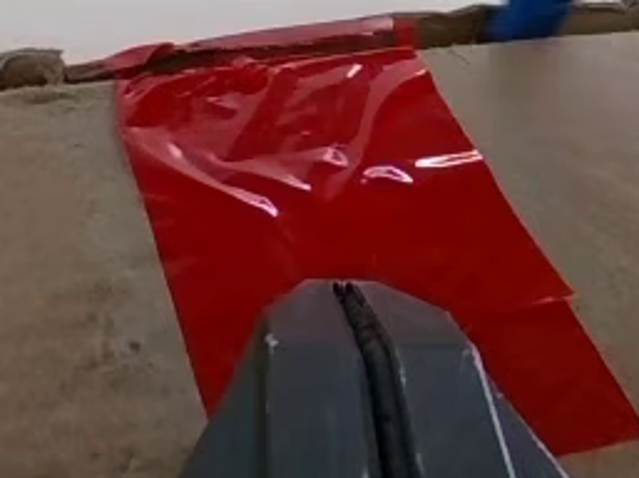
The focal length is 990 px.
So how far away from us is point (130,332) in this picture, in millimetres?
~106 mm

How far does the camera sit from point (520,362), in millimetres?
~110 mm

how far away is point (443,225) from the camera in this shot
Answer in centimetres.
~12.3 cm

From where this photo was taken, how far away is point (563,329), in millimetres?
~115 mm

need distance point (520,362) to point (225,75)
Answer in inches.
~2.3 in

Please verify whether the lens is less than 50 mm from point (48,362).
Nope

